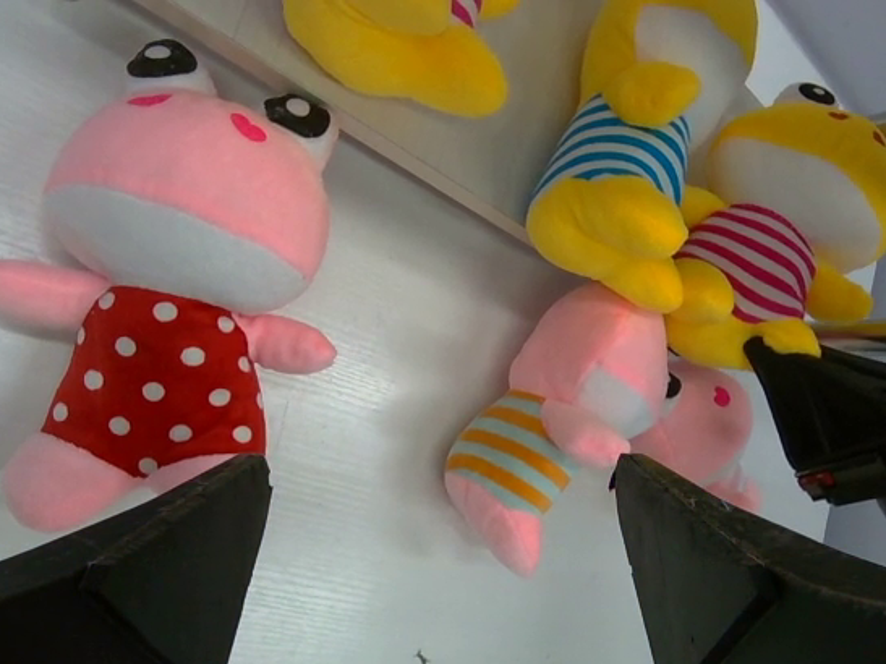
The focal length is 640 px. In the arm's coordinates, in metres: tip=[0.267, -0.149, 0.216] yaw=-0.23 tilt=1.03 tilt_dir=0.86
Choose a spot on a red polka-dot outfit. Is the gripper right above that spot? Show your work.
Red polka-dot outfit: at (157, 392)
Spot straight below the gripper: (245, 431)
Offset right in the image: about -0.033 m
Offset up in the image: about 0.017 m
Image right, in the arm's axes = (cos(yaw), sin(yaw)) = (cos(-0.23), sin(-0.23)) = (0.974, -0.228)
Image up, in the arm's axes = (-sin(yaw), cos(yaw)) = (0.228, 0.974)
Move = offset right * image right + offset up * image up = -0.033 * (0.974, -0.228) + 0.017 * (0.228, 0.974) = (-0.028, 0.024) m
Goal = tip + move = (0.267, -0.149) + (-0.028, 0.024) = (0.239, -0.125) m
Distance to move = sqrt((-0.028)^2 + 0.024^2) = 0.037 m
Lined up (within 0.02 m)? 0.037 >= 0.02, so no
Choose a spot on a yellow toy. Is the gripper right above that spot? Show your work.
Yellow toy: at (668, 63)
Spot straight below the gripper: (245, 431)
Offset right in the image: about 0.178 m
Offset up in the image: about 0.171 m
Image right, in the arm's axes = (cos(yaw), sin(yaw)) = (cos(-0.23), sin(-0.23)) = (0.974, -0.228)
Image up, in the arm's axes = (-sin(yaw), cos(yaw)) = (0.228, 0.974)
Move = offset right * image right + offset up * image up = 0.178 * (0.974, -0.228) + 0.171 * (0.228, 0.974) = (0.212, 0.126) m
Goal = tip + move = (0.267, -0.149) + (0.212, 0.126) = (0.479, -0.023) m
Distance to move = sqrt(0.212^2 + 0.126^2) = 0.247 m
Lined up (within 0.02 m)? 0.247 >= 0.02, so no
